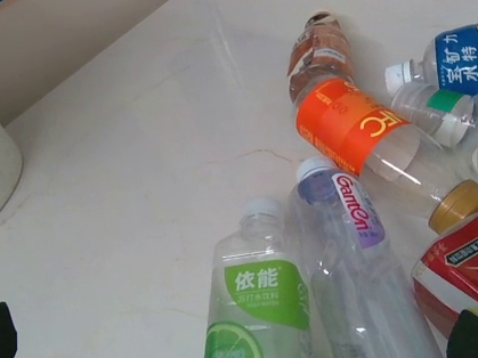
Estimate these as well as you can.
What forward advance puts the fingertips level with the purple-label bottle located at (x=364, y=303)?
11.3 centimetres ahead.

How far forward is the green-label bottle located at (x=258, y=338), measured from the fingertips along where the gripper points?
About 10.2 centimetres, forward only.

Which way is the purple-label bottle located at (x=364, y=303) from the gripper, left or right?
Right.

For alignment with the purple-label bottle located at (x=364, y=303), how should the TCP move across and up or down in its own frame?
Move 7.3 centimetres right and 10.2 centimetres down.

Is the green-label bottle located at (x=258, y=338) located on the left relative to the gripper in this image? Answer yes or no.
no

